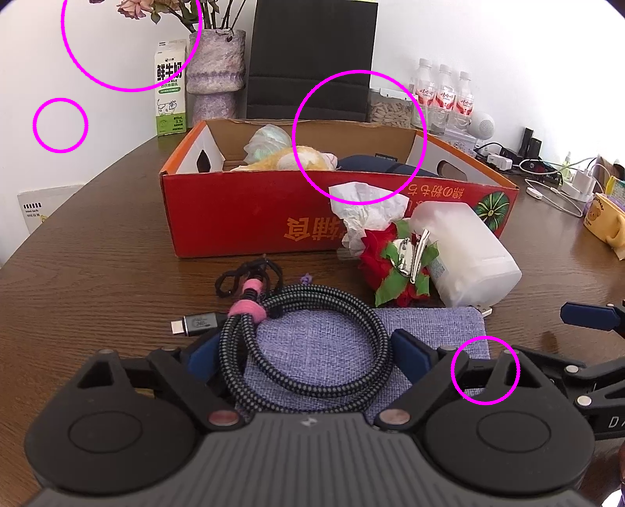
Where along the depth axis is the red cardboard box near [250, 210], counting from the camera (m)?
roughly 0.200 meters
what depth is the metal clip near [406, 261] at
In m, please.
roughly 0.183 meters
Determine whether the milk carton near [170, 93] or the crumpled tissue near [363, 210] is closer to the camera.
the crumpled tissue
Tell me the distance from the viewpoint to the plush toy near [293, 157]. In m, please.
roughly 0.208 meters
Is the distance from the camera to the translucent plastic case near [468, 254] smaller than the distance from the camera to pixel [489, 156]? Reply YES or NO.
YES
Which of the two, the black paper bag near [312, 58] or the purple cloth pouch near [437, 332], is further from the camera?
the black paper bag
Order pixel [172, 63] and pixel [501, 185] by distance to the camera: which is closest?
pixel [501, 185]
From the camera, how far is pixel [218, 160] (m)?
roughly 0.351 meters
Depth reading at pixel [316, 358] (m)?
roughly 0.141 meters
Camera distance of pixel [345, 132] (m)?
roughly 0.398 meters
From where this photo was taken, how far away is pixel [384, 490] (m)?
roughly 0.037 meters
